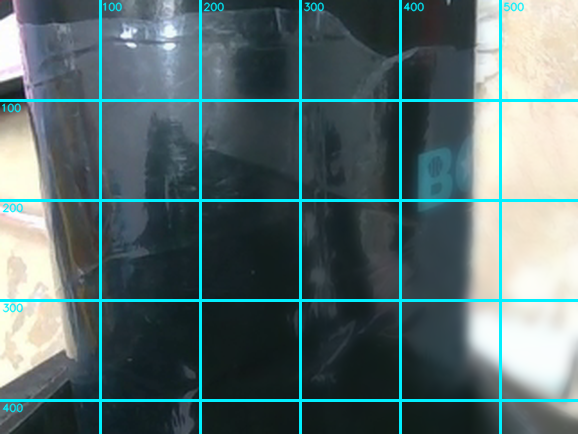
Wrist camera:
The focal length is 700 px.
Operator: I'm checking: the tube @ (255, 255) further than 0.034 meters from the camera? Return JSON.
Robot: {"answer": true}
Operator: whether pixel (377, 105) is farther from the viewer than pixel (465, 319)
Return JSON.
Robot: {"answer": false}
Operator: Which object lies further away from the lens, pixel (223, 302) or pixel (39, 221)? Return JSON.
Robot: {"answer": "pixel (39, 221)"}
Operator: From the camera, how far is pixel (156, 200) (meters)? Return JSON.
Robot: {"answer_m": 0.083}
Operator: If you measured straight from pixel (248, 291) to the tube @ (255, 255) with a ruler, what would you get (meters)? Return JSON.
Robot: {"answer_m": 0.005}
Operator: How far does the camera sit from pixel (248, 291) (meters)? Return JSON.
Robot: {"answer_m": 0.084}
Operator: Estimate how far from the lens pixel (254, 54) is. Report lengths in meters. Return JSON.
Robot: {"answer_m": 0.077}
